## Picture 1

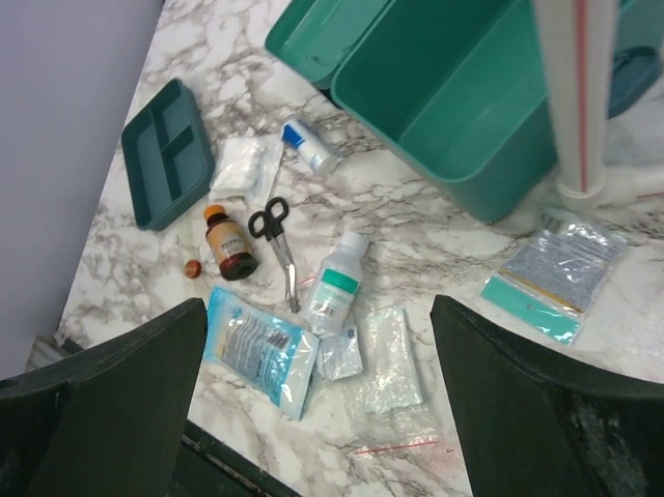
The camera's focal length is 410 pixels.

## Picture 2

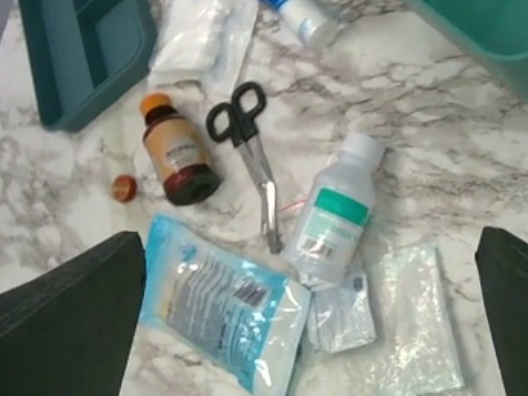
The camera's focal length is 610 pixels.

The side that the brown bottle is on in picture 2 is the left.
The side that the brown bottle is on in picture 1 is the left.
